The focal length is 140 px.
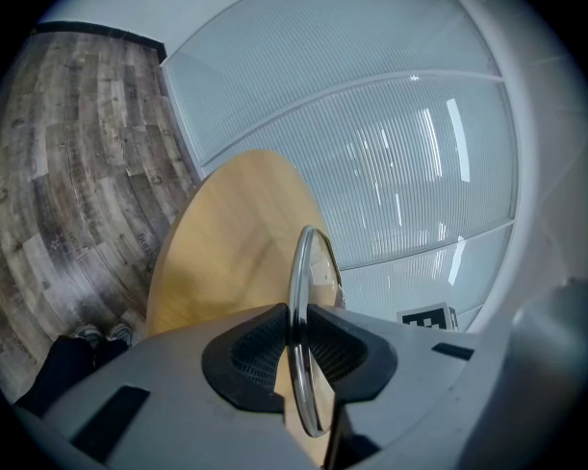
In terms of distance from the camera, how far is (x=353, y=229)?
852mm

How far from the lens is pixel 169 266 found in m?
0.082

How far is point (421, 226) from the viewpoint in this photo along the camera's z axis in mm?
734

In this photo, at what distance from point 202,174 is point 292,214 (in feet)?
2.979

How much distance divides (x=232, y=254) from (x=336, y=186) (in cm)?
75.8

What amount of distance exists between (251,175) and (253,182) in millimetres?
12

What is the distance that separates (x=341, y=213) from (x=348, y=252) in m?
0.272

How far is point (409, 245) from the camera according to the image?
80.4 centimetres

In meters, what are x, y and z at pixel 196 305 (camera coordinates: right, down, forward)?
(-0.075, 0.055, 0.093)

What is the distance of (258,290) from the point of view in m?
0.168

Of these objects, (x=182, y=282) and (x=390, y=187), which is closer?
(x=182, y=282)

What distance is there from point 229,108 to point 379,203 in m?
1.058

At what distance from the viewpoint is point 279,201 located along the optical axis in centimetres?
30.0

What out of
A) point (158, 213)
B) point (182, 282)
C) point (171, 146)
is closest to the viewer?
point (182, 282)

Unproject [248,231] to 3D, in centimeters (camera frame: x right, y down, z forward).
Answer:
(-5.8, -0.5, 18.0)

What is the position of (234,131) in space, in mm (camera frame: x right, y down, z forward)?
(-358, -631, 731)

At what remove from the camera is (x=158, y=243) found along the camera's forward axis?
1.827 feet

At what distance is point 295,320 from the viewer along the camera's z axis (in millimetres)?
98

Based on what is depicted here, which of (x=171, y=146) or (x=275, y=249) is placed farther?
(x=171, y=146)

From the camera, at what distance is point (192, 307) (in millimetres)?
90

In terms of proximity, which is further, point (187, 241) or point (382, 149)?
point (382, 149)

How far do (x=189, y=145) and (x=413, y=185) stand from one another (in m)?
1.443

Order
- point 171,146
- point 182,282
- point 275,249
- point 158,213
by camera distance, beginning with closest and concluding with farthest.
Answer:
point 182,282 < point 275,249 < point 158,213 < point 171,146
